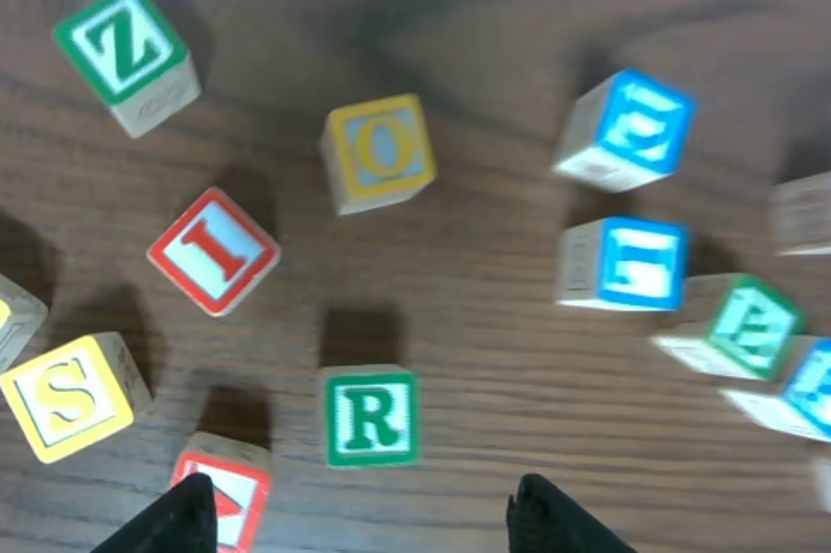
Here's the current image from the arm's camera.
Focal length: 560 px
### Should a centred tool travel away from or towards the right side of the frame to grab the pale-yellow-topped wooden cube at (74, 392)?
a) away from b) towards
a

### Zoomed in at the bottom of this image and scrolling up, which of the pale-yellow-topped wooden cube at (74, 392) or the blue-framed cube at (620, 151) comes into view first?
a) the pale-yellow-topped wooden cube b) the blue-framed cube
a

### Because of the pale-yellow-topped wooden cube at (74, 392), which side of the frame is the risky lane, left or right?
a) right b) left
b

